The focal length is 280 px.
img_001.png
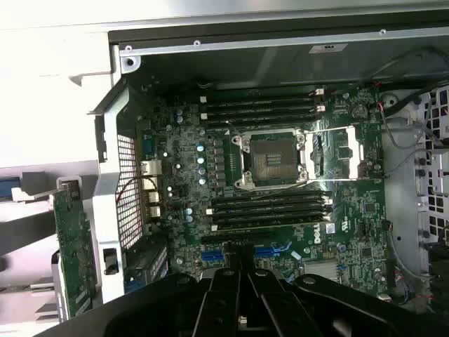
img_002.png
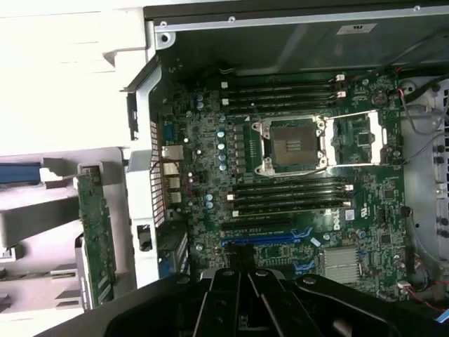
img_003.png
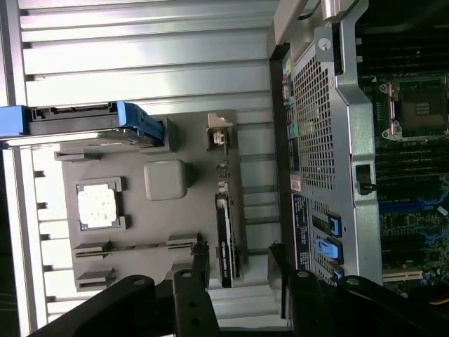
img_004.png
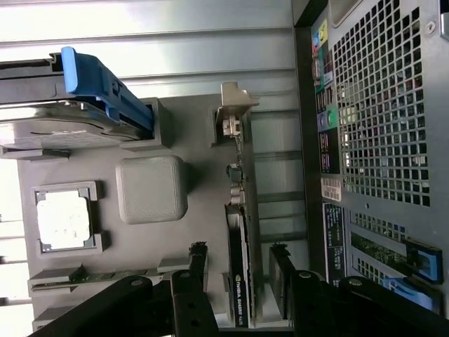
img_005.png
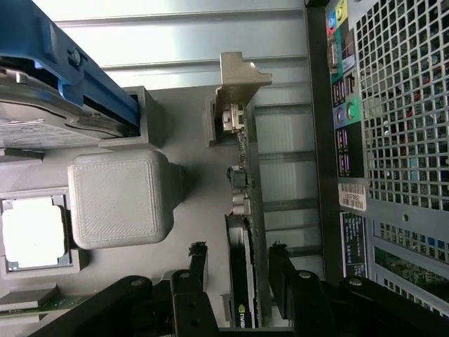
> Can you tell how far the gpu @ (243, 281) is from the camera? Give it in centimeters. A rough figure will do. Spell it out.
fifteen centimetres
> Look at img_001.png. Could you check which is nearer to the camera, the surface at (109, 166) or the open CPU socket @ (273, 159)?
the surface at (109, 166)
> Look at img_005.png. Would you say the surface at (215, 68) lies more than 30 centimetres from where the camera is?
no
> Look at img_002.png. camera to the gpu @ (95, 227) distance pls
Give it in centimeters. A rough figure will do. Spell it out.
thirty-one centimetres
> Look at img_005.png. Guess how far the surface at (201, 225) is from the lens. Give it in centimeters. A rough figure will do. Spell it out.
twenty-two centimetres
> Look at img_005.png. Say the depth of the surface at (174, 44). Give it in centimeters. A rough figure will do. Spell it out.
twenty-three centimetres
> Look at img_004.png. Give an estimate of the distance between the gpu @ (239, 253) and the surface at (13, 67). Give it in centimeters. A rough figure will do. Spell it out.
sixteen centimetres
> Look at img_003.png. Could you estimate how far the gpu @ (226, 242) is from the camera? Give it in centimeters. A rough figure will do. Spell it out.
twenty-seven centimetres
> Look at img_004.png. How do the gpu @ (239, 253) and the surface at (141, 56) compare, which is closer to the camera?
the gpu @ (239, 253)
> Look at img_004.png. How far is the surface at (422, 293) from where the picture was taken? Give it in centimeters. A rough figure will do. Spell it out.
thirteen centimetres
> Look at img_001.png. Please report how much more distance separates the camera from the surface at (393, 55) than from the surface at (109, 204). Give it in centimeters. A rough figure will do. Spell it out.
six centimetres
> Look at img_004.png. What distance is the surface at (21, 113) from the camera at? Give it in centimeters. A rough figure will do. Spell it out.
eleven centimetres
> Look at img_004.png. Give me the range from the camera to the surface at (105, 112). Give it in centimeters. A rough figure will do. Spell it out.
thirteen centimetres
